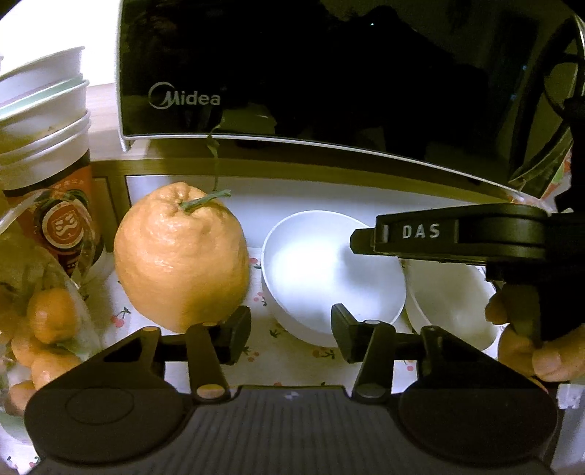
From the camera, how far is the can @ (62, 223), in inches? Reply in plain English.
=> Relative to the camera, the can @ (62, 223) sits at a depth of 5.2 inches.
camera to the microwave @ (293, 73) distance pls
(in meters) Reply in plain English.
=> The microwave @ (293, 73) lies at roughly 0.119 meters from the camera.
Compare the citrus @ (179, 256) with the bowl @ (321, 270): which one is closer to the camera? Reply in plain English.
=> Between the bowl @ (321, 270) and the citrus @ (179, 256), the nearer to the camera turns out to be the citrus.
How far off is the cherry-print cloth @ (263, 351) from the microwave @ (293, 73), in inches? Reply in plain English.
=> Between the microwave @ (293, 73) and the cherry-print cloth @ (263, 351), the distance is 6.8 inches.
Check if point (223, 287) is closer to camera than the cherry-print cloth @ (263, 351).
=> Yep.
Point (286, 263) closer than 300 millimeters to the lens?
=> Yep.
